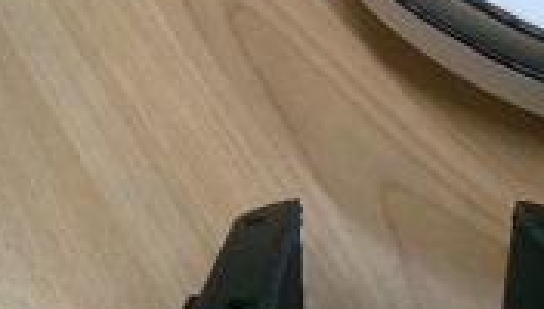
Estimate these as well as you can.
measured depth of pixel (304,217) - 13 centimeters
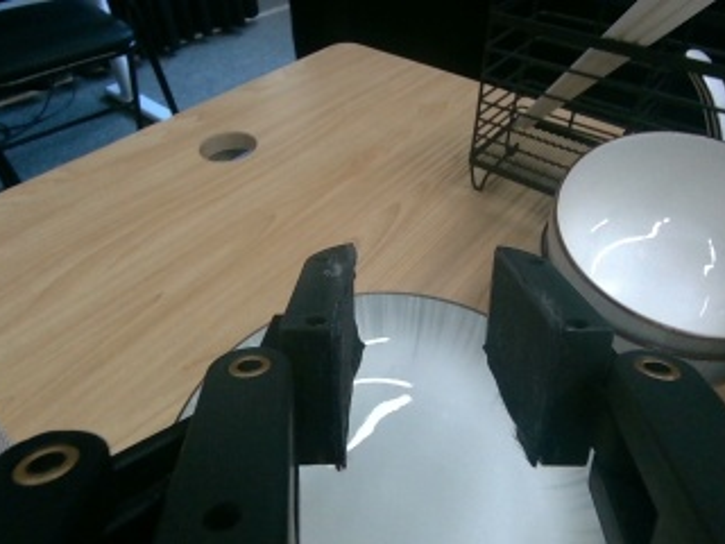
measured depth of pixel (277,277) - 32 centimeters
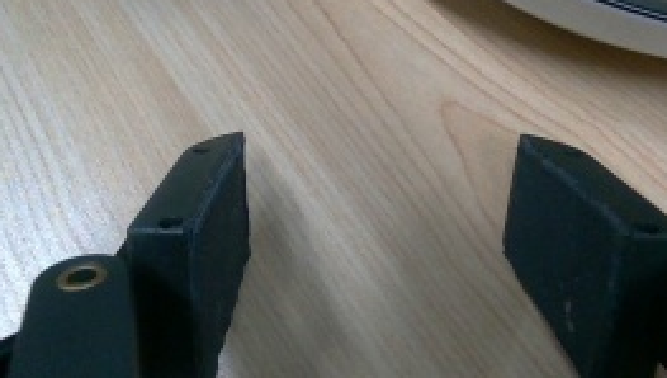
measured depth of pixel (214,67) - 13 centimeters
